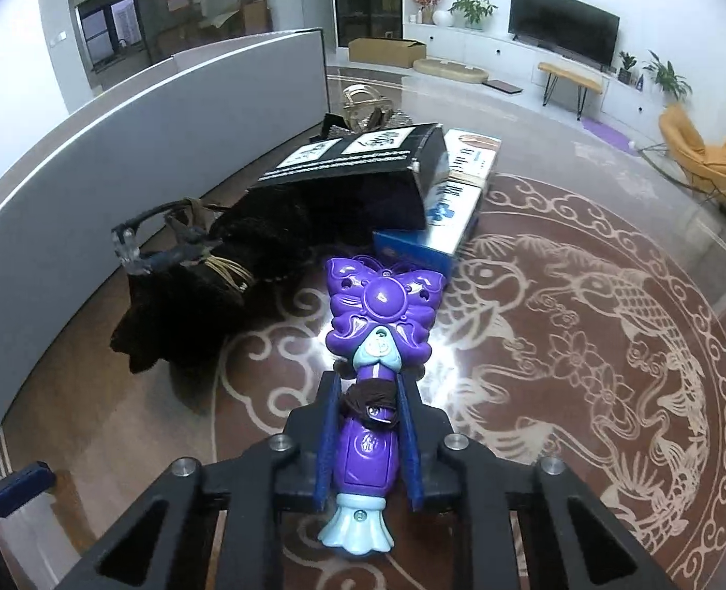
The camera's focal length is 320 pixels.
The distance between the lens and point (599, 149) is 10.7 inches.
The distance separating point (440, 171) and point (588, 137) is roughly 12.2 inches.
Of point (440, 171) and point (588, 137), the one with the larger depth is point (588, 137).
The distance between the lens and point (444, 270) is 5.7 inches.
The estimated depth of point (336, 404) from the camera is 3.8 inches.
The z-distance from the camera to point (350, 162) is 5.5 inches.
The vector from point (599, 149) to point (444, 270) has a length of 12.4 inches.
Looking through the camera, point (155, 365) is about 5.3 inches away.
